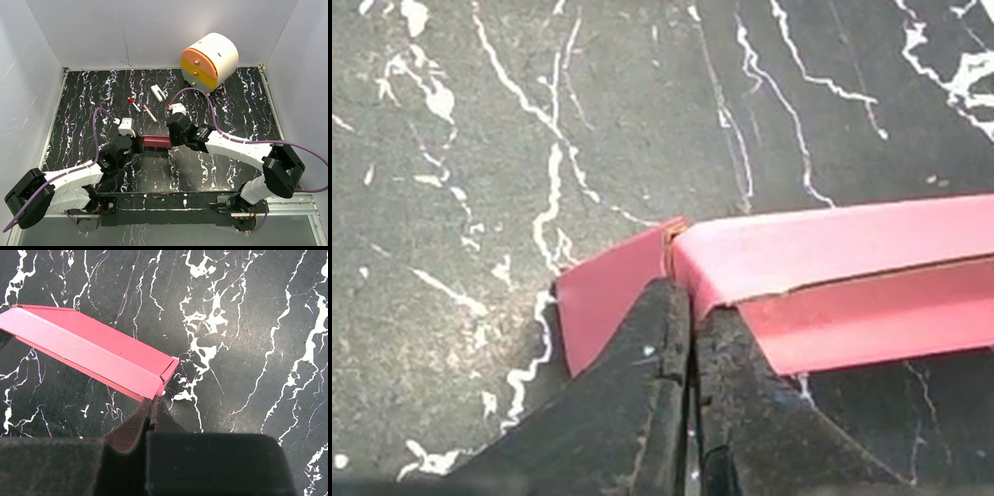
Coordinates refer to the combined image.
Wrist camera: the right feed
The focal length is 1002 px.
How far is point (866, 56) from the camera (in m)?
0.270
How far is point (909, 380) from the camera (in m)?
0.247
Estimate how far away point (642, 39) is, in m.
0.250
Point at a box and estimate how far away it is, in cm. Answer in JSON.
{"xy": [993, 269], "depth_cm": 16.1}
